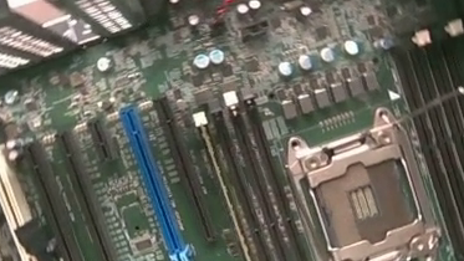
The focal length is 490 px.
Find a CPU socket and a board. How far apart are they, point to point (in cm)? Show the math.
CPU socket: at (367, 210), depth ≈ 30.2 cm
Board: at (335, 18), depth ≈ 29.6 cm
Offset in the image plane ≈ 12.0 cm
Depth offset = 30.2 - 29.6 = 0.6 cm
Straight-line distance = sqrt(offset in the image plane^2 + depth offset^2) = sqrt(12.0^2 + 0.6^2) = 12.0 cm
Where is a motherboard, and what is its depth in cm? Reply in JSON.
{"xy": [287, 132], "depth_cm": 29.9}
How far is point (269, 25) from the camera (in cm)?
29.5
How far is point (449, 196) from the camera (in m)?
0.303
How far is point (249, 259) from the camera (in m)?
0.299
